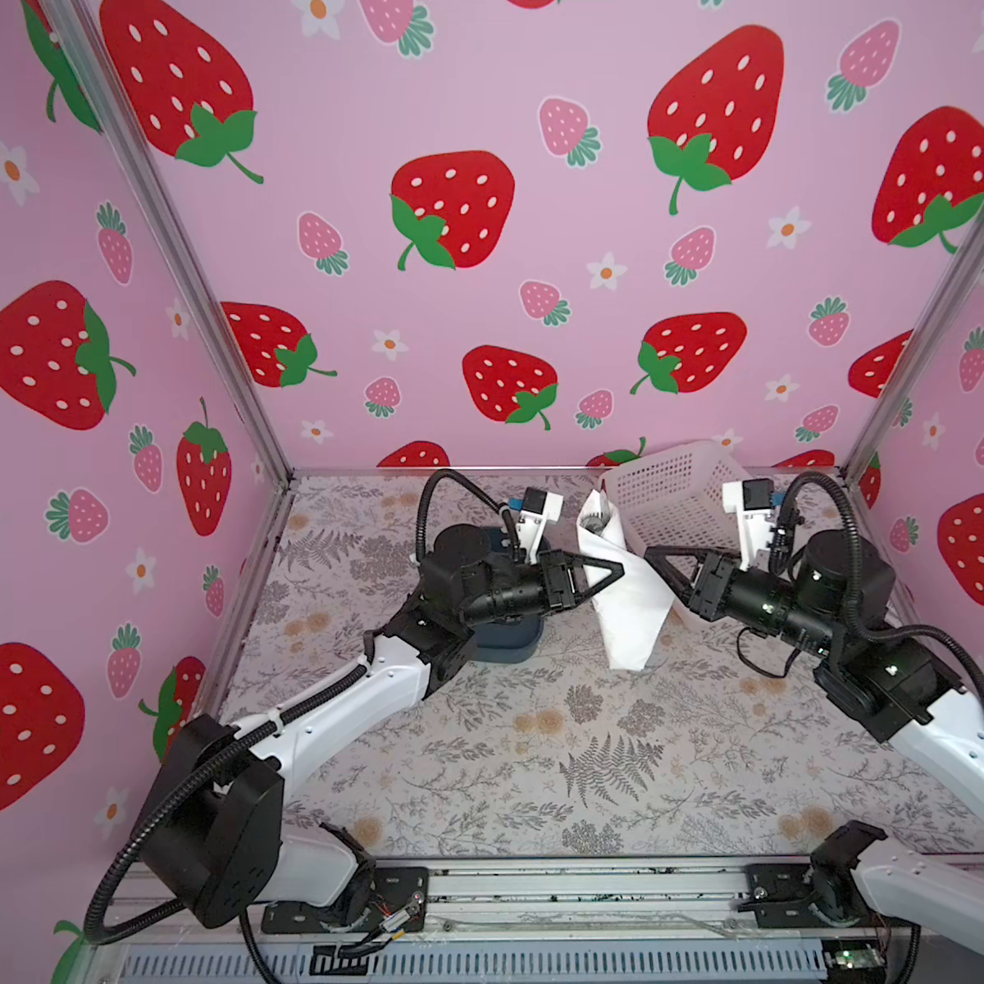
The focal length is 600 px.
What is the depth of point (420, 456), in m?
1.26
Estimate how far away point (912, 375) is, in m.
1.07
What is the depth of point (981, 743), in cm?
46.1
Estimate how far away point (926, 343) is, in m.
1.02
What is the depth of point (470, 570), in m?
0.59
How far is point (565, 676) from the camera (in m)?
0.95
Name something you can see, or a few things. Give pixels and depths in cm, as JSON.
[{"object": "teal plastic tray", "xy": [510, 640], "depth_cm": 92.1}]
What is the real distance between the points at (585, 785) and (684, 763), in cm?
14.6
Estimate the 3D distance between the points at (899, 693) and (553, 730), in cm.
52.3
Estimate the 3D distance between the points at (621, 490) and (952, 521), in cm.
54.4
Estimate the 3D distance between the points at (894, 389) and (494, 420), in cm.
75.1
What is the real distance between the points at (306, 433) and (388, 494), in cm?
20.5
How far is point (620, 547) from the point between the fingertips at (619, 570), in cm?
2.8
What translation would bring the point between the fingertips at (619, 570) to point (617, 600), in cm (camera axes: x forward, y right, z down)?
-1.0, -0.3, 3.5
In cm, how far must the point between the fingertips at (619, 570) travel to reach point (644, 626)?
7.1
